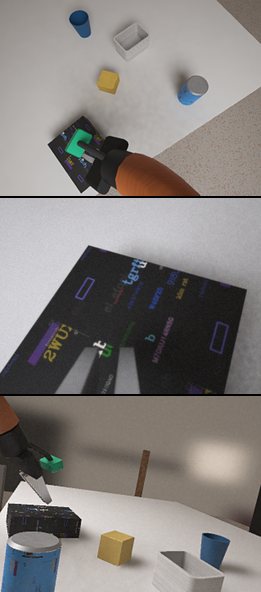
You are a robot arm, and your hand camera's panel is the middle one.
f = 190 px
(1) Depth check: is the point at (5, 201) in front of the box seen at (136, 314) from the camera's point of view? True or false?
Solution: false
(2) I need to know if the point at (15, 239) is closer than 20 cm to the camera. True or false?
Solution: false
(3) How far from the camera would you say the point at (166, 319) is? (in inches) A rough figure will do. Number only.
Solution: 5
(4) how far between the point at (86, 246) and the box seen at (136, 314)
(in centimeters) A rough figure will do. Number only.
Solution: 16
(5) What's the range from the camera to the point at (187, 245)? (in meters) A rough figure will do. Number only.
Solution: 0.24
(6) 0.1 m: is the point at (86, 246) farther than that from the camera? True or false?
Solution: true
